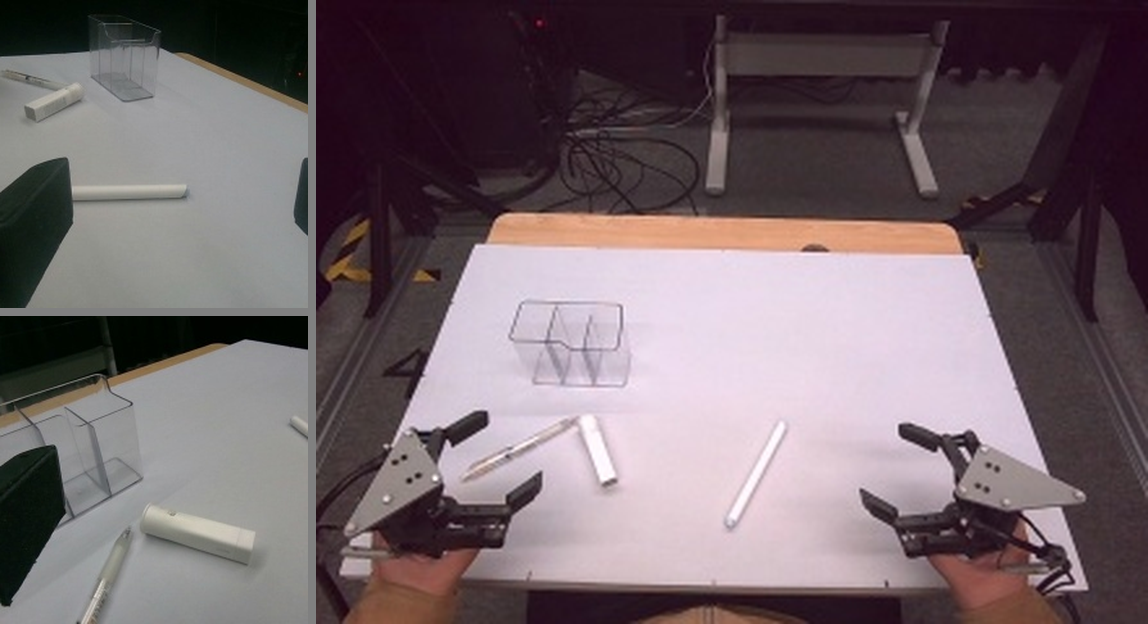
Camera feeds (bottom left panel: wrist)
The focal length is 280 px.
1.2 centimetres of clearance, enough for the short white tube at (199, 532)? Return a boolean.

false

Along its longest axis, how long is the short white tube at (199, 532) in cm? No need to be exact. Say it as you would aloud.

nine centimetres

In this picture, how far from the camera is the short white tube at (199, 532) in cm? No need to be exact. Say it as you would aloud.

twenty-two centimetres

